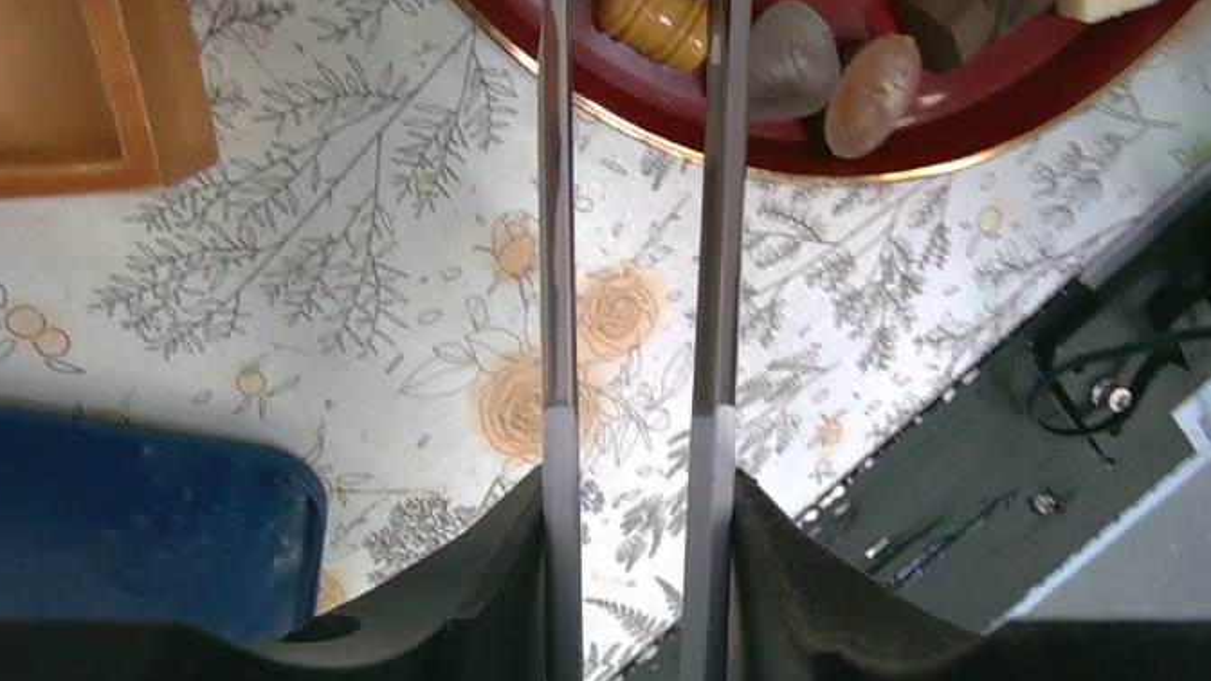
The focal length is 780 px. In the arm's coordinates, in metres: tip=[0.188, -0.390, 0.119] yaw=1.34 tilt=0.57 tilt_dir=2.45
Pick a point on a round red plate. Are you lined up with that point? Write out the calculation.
Round red plate: pixel (1038, 72)
Going straight down, the gripper lands at: (552, 317)
Offset right in the image ≈ 0.160 m
Offset up in the image ≈ 0.075 m
Image right, in the arm's axes = (cos(yaw), sin(yaw)) = (cos(1.34), sin(1.34)) = (0.229, 0.973)
Image up, in the arm's axes = (-sin(yaw), cos(yaw)) = (-0.973, 0.229)
Move = offset right * image right + offset up * image up = 0.160 * (0.229, 0.973) + 0.075 * (-0.973, 0.229) = (-0.036, 0.173) m
Goal = tip + move = (0.188, -0.390) + (-0.036, 0.173) = (0.152, -0.217) m
Length of the move = sqrt((-0.036)^2 + 0.173^2) = 0.177 m
Lined up (within 0.02 m)? 0.177 >= 0.02, so no
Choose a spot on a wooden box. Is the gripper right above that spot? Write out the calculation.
Wooden box: pixel (45, 99)
Going straight down, the gripper lands at: (552, 317)
Offset right in the image ≈ -0.124 m
Offset up in the image ≈ 0.066 m
Image right, in the arm's axes = (cos(yaw), sin(yaw)) = (cos(1.34), sin(1.34)) = (0.229, 0.973)
Image up, in the arm's axes = (-sin(yaw), cos(yaw)) = (-0.973, 0.229)
Move = offset right * image right + offset up * image up = -0.124 * (0.229, 0.973) + 0.066 * (-0.973, 0.229) = (-0.093, -0.106) m
Goal = tip + move = (0.188, -0.390) + (-0.093, -0.106) = (0.095, -0.496) m
Length of the move = sqrt((-0.093)^2 + (-0.106)^2) = 0.141 m
Lined up (within 0.02 m)? 0.141 >= 0.02, so no
